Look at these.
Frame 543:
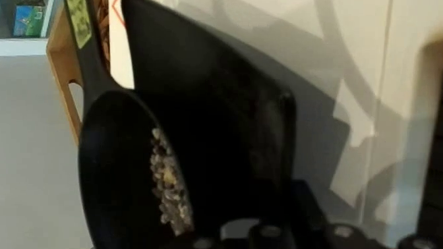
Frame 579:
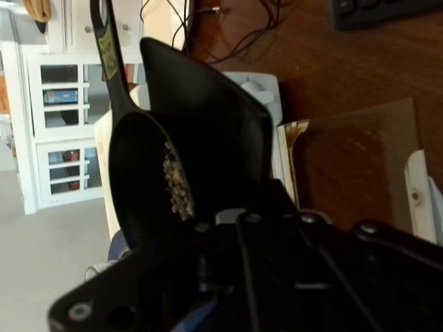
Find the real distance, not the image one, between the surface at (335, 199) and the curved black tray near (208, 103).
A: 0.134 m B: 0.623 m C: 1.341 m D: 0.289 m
D
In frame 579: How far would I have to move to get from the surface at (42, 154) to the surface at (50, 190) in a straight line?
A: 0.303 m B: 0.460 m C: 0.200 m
A
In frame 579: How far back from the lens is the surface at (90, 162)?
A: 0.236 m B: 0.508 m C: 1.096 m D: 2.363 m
D
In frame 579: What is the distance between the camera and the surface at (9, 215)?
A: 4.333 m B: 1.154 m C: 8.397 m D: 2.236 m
D
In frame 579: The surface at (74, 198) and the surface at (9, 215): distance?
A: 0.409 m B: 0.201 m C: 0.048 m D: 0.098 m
A
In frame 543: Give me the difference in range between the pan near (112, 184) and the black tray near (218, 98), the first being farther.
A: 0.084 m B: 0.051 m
B
